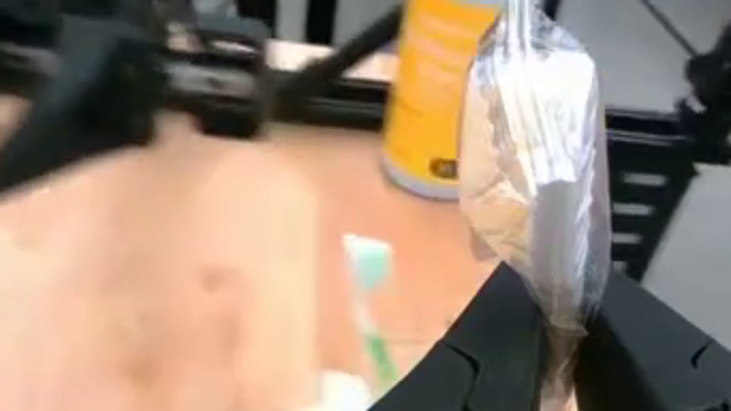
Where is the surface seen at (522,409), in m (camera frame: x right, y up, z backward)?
(0.014, -0.018, -0.061)

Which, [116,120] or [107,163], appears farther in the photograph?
[107,163]

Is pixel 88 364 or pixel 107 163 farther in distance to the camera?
pixel 107 163

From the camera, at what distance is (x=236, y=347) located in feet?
1.534

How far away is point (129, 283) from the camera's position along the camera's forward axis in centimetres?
50.2

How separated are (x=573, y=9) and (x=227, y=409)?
3.411 m

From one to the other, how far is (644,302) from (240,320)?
426mm

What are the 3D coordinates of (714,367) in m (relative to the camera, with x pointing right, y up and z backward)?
(0.035, -0.016, -0.065)

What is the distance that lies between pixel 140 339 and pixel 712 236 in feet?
6.583

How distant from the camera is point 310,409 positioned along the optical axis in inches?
17.15

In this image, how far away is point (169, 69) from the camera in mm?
306

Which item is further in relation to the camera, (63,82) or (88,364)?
(88,364)

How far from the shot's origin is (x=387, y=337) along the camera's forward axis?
0.488 meters

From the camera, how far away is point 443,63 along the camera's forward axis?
1.780 ft

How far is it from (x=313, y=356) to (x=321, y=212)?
0.489 ft

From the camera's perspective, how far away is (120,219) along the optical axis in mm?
552

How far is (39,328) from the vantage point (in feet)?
1.530

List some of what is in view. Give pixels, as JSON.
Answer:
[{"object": "plastic-wrapped toothbrush", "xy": [529, 172]}]
